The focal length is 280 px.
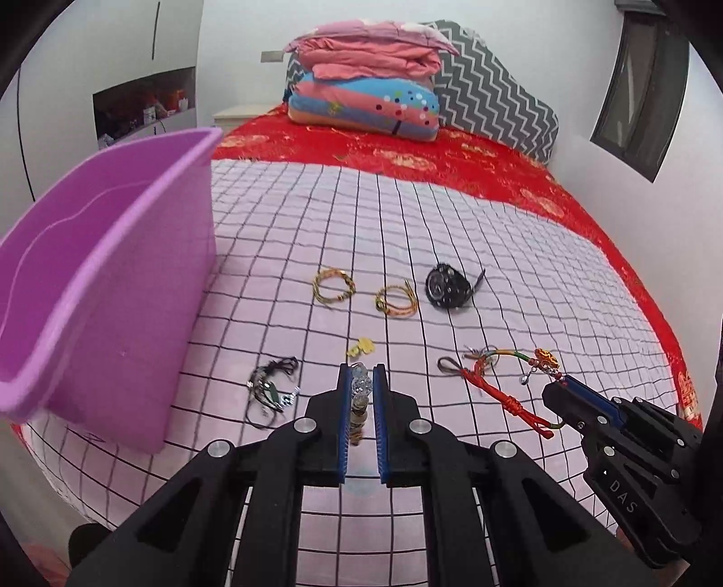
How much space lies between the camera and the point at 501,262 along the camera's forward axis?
0.500 metres

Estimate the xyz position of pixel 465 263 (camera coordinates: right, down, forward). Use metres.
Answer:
(0.187, -0.055, 0.471)

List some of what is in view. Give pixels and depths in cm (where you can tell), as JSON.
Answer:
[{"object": "checked sheet", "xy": [521, 280], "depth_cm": 47.0}, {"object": "beaded bracelet", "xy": [361, 398]}, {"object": "woven bangles", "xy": [350, 289]}, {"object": "bin", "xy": [104, 289]}, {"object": "black cord necklace", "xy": [269, 391]}]

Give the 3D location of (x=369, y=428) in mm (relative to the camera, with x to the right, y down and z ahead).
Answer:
(8, 133, 251)

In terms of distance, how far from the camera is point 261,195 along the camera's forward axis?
1.684ft

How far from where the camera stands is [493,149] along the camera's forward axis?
1365mm

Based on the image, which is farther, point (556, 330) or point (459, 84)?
point (459, 84)

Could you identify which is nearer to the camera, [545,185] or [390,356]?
[390,356]

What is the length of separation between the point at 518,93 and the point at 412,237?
1705 mm

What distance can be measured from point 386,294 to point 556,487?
34.1cm

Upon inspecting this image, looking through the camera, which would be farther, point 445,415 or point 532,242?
point 532,242

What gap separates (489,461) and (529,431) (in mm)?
280

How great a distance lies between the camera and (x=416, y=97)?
90.0 cm

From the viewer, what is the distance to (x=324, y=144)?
0.847 meters

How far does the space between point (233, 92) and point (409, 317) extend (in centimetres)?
225.3

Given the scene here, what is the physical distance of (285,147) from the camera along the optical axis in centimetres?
77.4

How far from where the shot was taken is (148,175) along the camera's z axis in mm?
280

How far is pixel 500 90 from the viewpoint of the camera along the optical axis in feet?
4.120
